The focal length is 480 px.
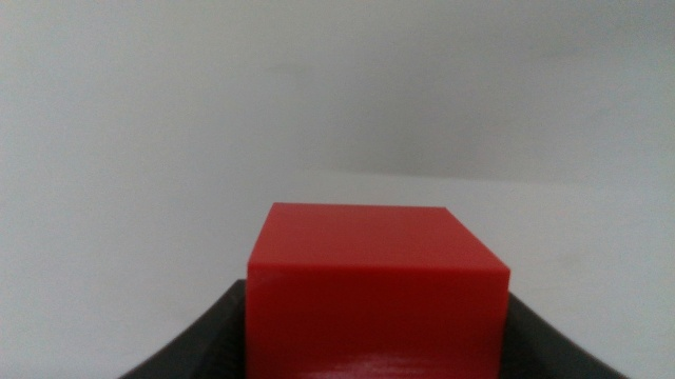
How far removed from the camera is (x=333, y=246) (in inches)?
4.45

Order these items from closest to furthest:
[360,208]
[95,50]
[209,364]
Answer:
[209,364], [360,208], [95,50]

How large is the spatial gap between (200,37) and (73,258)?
4.28 inches

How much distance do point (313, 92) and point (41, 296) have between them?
0.479ft

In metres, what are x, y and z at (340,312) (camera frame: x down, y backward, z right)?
(0.026, -0.099, 0.001)

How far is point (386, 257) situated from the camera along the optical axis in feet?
0.347

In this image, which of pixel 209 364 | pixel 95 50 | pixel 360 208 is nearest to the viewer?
pixel 209 364

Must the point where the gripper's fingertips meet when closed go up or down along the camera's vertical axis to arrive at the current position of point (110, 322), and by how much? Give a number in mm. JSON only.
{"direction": "down", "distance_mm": 27}

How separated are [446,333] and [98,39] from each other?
181 millimetres

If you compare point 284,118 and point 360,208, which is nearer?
point 360,208

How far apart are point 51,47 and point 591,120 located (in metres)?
0.230

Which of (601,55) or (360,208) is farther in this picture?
(601,55)

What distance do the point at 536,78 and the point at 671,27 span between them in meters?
0.062

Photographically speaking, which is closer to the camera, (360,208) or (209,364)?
(209,364)

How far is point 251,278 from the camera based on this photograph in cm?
9.8

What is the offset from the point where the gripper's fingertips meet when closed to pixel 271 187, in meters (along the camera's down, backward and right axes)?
(-0.032, -0.091, -0.036)

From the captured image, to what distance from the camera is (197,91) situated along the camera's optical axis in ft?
0.677

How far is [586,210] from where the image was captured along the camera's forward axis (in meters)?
0.208

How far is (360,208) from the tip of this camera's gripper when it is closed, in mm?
47

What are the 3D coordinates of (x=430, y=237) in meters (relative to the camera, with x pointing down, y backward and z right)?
(0.013, -0.127, 0.025)

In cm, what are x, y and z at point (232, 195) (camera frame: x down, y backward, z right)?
(0.3, -20.9, -4.6)

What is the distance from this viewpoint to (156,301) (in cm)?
20.8

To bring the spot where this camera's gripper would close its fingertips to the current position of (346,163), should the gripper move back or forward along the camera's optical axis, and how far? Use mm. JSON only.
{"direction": "forward", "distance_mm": 91}

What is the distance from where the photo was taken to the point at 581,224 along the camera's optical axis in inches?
8.21

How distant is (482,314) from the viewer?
100 mm

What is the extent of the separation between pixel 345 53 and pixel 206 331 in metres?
0.149

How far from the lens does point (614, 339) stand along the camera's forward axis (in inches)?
8.24
